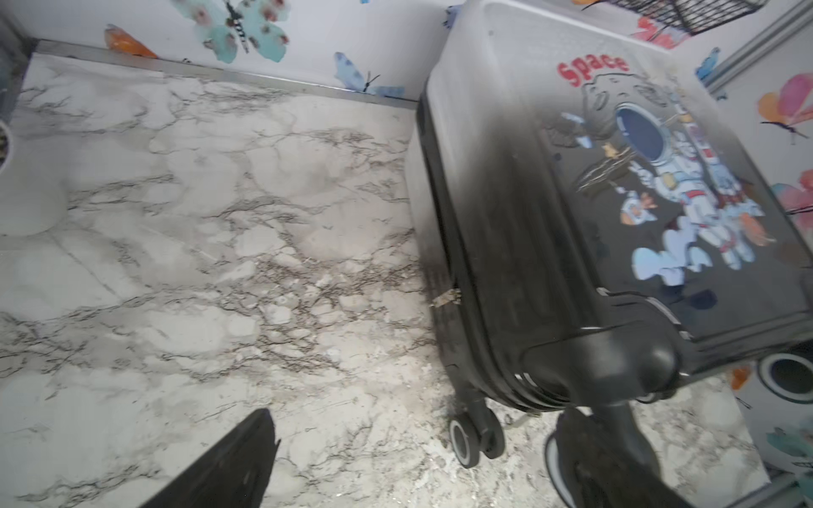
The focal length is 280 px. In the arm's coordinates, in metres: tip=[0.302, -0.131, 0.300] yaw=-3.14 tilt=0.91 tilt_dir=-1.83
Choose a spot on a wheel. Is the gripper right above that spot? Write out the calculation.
Wheel: at (464, 436)
Going straight down, the gripper lands at: (334, 394)
Gap right in the image ≈ 0.151 m
Gap up in the image ≈ -0.043 m
Image right, in the arm's axes = (cos(yaw), sin(yaw)) = (cos(-3.14), sin(-3.14)) = (-1.000, -0.002)
Image up, in the arm's axes = (-sin(yaw), cos(yaw)) = (0.002, -1.000)
Move = gap right × image right + gap up × image up = 0.151 × (-1.000, -0.002) + (-0.043) × (0.002, -1.000) = (-0.151, 0.043) m
Target = tip + move = (0.302, -0.131) + (-0.151, 0.043) = (0.151, -0.088) m
Length of the move = √((-0.151)² + 0.043²) = 0.157 m
Lined up (within 0.02 m)? 0.157 ≥ 0.02, so no
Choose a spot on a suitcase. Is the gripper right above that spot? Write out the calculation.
Suitcase: at (616, 255)
Going straight down, the gripper lands at: (334, 394)
Gap right in the image ≈ 0.157 m
Gap up in the image ≈ 0.087 m
Image right, in the arm's axes = (cos(yaw), sin(yaw)) = (cos(-3.14), sin(-3.14)) = (-1.000, -0.002)
Image up, in the arm's axes = (-sin(yaw), cos(yaw)) = (0.002, -1.000)
Move = gap right × image right + gap up × image up = 0.157 × (-1.000, -0.002) + 0.087 × (0.002, -1.000) = (-0.157, -0.087) m
Target = tip + move = (0.302, -0.131) + (-0.157, -0.087) = (0.145, -0.218) m
Length of the move = √((-0.157)² + (-0.087)²) = 0.179 m
Lined up (within 0.02 m)? 0.179 ≥ 0.02, so no
